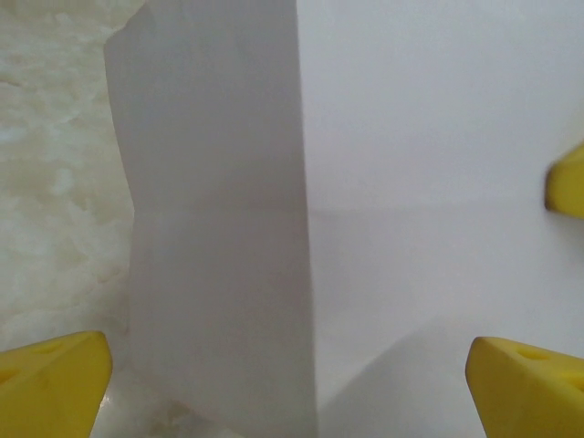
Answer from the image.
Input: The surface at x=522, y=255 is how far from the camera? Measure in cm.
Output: around 11.8cm
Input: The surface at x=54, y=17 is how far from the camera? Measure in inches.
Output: around 14.1in
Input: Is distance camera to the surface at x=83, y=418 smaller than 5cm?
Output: no
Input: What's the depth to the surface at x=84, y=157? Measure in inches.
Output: around 12.5in
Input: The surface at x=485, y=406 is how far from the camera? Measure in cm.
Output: around 8.7cm
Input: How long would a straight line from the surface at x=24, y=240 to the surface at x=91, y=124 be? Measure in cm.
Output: around 12.4cm
